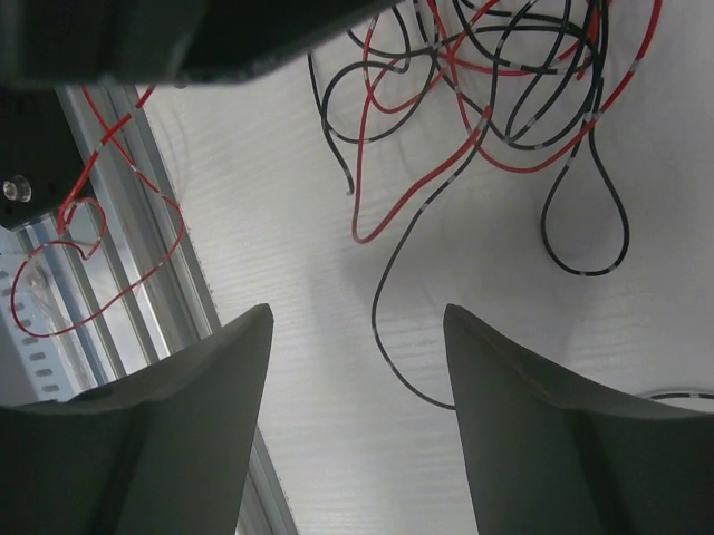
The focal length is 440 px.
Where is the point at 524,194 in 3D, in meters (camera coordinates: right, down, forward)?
(0.057, -0.027, 0.148)

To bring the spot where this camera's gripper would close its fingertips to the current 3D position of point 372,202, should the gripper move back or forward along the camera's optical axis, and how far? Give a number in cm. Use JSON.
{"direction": "forward", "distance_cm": 1.9}

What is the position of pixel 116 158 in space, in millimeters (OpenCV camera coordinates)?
(-117, -55, 208)

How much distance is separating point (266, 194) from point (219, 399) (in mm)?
107

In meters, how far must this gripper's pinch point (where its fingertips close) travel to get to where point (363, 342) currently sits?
0.038

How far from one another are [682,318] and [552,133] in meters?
0.074

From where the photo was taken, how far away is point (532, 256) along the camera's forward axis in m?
0.152

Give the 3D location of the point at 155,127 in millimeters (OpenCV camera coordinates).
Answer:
(-93, -67, 198)

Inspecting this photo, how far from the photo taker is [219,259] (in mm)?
202

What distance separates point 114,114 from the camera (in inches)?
7.99

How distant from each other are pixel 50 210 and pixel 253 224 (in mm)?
119

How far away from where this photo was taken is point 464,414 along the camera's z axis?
12.7cm

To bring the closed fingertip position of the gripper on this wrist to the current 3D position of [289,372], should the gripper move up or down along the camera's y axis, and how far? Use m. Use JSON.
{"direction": "down", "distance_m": 0.029}

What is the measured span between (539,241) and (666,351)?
0.181 feet

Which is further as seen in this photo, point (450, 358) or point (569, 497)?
point (450, 358)

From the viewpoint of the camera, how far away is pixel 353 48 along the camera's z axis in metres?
0.157

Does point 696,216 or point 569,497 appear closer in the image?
point 569,497

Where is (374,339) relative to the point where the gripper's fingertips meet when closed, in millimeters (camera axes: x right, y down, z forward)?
(8, 10, 33)

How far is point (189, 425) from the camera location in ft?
0.270

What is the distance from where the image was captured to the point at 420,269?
0.168 metres

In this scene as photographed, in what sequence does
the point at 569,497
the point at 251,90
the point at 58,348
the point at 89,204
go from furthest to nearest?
the point at 58,348 > the point at 89,204 > the point at 251,90 > the point at 569,497

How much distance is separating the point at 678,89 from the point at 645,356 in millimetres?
85

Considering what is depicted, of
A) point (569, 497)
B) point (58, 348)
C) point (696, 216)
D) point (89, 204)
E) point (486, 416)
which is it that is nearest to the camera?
point (569, 497)

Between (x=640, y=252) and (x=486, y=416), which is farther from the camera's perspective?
(x=640, y=252)

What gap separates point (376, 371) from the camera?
18.6cm

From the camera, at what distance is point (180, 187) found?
20.1 cm

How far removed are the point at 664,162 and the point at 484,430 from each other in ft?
0.327
